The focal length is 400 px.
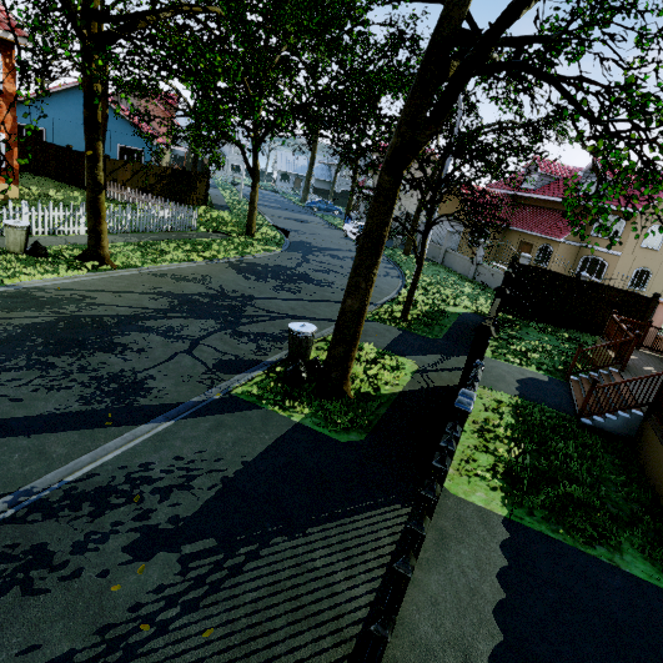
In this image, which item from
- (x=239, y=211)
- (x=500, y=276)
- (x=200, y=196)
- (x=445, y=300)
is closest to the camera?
(x=445, y=300)

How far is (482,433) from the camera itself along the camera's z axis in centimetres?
813

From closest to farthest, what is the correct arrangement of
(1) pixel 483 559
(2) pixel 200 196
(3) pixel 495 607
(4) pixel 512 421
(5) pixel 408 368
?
(3) pixel 495 607, (1) pixel 483 559, (4) pixel 512 421, (5) pixel 408 368, (2) pixel 200 196

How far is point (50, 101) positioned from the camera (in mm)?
30595

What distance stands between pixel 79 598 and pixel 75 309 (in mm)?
7697

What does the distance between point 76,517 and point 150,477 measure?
911mm

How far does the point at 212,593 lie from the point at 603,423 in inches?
340

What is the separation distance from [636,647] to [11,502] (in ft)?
23.8

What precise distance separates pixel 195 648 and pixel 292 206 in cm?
4692

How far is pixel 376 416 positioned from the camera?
8008mm

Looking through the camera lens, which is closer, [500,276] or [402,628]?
[402,628]

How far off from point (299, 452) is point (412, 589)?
2549 millimetres

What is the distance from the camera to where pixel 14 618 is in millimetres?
3854

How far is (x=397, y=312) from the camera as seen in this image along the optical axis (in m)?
14.7

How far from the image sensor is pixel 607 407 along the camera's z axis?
9282 millimetres

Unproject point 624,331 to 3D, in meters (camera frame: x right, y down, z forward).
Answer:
(8.88, -0.03, 11.80)

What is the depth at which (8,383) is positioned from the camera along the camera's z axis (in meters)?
6.89

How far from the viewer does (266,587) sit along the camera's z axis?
448 cm

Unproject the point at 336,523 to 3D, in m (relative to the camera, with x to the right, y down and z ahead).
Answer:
(0.08, 2.49, 5.42)

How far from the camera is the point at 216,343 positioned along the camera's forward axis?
9.77 metres

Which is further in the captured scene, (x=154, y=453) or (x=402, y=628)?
(x=154, y=453)

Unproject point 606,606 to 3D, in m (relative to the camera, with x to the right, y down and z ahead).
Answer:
(3.31, 3.28, 4.93)
